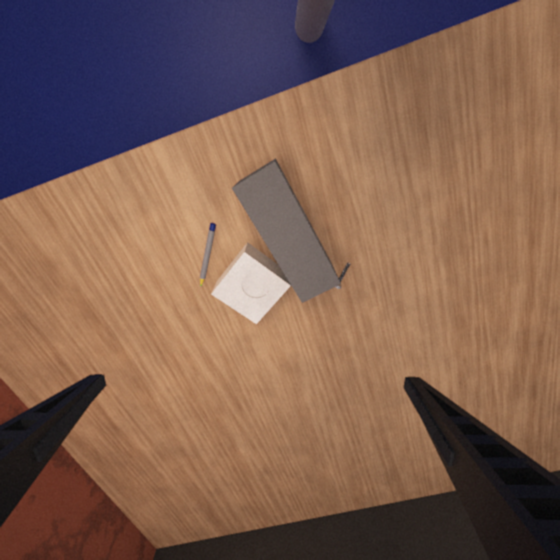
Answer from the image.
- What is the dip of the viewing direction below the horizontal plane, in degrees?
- Approximately 66 degrees
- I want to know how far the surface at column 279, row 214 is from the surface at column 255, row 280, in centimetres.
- Approximately 10 centimeters
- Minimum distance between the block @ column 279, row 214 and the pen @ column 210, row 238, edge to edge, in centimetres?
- Approximately 6 centimeters
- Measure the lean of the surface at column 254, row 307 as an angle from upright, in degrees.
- Approximately 90 degrees
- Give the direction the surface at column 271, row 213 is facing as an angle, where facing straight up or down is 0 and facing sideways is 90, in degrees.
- Approximately 0 degrees
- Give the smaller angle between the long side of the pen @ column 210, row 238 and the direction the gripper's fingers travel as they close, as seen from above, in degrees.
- Approximately 74 degrees
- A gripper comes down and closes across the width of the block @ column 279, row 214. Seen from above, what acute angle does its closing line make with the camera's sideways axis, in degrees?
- Approximately 29 degrees
